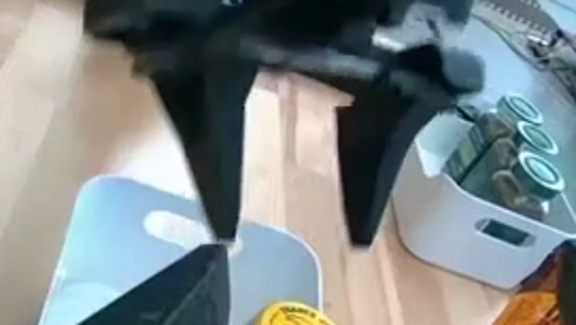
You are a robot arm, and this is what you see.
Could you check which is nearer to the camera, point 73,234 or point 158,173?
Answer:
Point 73,234.
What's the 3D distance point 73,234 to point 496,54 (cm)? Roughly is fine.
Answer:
385 cm.
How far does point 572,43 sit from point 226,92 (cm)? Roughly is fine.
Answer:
467 cm.
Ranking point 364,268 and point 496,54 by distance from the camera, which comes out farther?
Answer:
Point 496,54.
